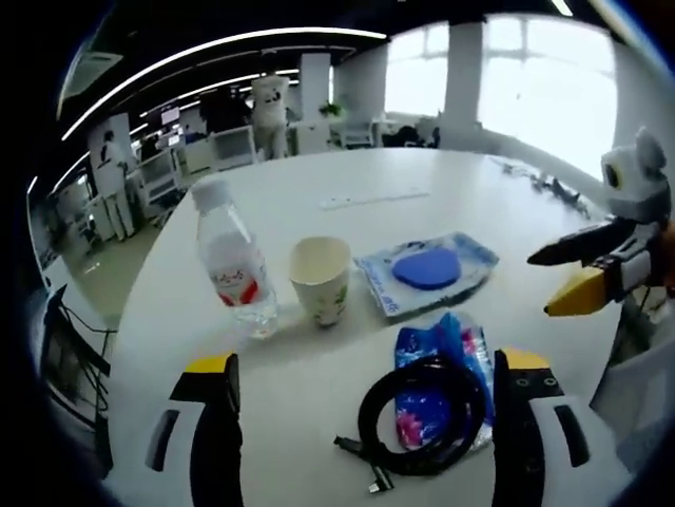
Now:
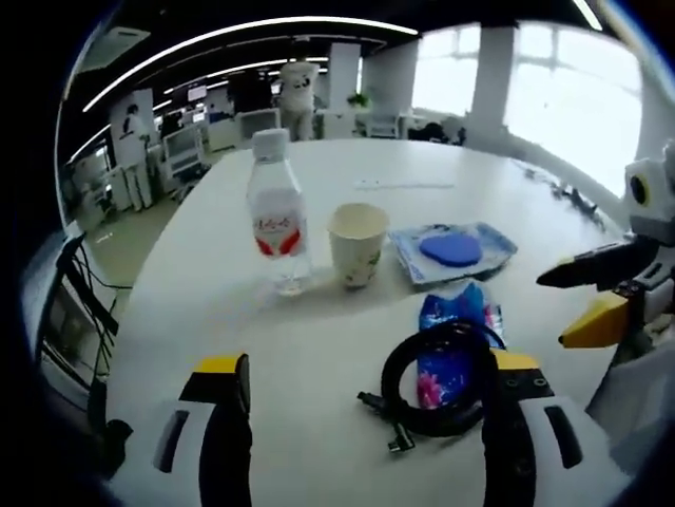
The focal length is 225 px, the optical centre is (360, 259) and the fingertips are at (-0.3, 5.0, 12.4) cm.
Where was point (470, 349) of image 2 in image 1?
[447, 385]
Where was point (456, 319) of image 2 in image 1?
[431, 354]
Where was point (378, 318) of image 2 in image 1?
[352, 355]
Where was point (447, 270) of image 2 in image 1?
[423, 295]
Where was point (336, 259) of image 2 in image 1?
[302, 299]
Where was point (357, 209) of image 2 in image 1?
[318, 243]
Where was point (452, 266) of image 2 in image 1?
[429, 289]
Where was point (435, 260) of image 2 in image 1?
[409, 285]
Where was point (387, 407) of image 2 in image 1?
[365, 449]
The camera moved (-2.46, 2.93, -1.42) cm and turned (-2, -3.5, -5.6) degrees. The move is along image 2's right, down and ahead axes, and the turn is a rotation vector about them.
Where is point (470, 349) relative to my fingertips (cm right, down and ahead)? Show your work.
Same point in image 1: (447, 385)
Lens distortion: too large to triangulate
Depth ≈ 18.1 cm
Right of the camera ≈ 10.4 cm
Down from the camera ≈ 8.4 cm
From the fingertips = (right, down, depth) - fingertips = (10.4, 8.4, 18.1) - (-0.3, 5.0, 12.4) = (10.7, 3.4, 5.7) cm
If I closed now, would that point be between the fingertips? no
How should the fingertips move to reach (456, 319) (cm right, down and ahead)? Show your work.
Same point in image 1: (431, 354)
Lens distortion: too large to triangulate
Depth ≈ 20.1 cm
Right of the camera ≈ 9.4 cm
Down from the camera ≈ 5.8 cm
From the fingertips = (right, down, depth) - fingertips = (9.4, 5.8, 20.1) - (-0.3, 5.0, 12.4) = (9.7, 0.8, 7.7) cm
If I closed now, would that point be between the fingertips? no
